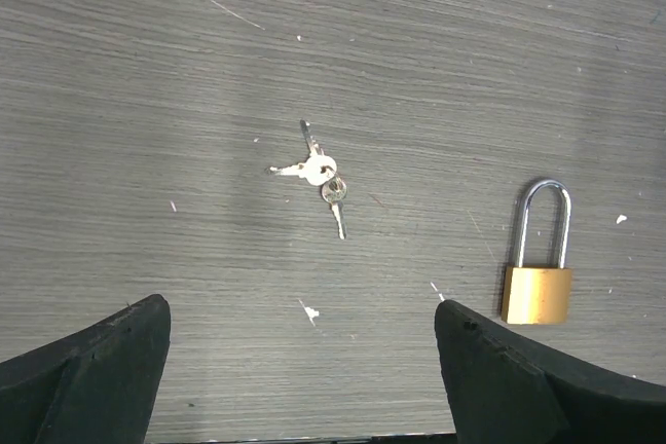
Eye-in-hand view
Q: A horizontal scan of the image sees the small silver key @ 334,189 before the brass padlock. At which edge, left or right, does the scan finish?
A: Right.
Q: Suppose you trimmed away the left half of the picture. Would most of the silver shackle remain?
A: Yes.
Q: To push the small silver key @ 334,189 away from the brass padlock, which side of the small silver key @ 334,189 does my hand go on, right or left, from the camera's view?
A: Right.
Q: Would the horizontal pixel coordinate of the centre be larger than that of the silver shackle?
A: No.
